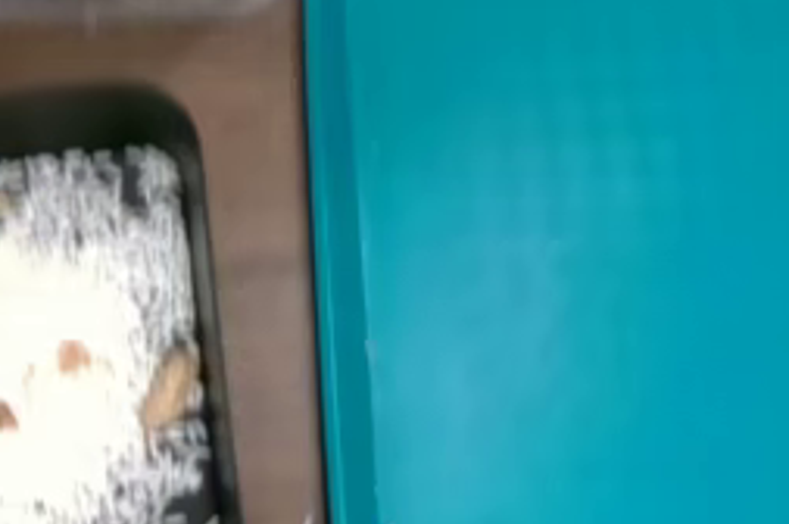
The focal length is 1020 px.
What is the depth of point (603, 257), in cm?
37.2
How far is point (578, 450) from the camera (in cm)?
35.1
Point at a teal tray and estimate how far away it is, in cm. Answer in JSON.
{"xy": [728, 347], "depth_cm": 36.9}
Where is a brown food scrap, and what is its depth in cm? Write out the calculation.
Location: (166, 403)
Edges: (157, 427), (189, 346)
Span in pixels = √((189 - 157)² + (427 - 346)²) = 87 px
Real span ≈ 2.8 cm
Depth = focal length × real span / span in pixels = 1020 × 2.8 / 87 = 32.8 cm
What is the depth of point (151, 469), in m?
0.327
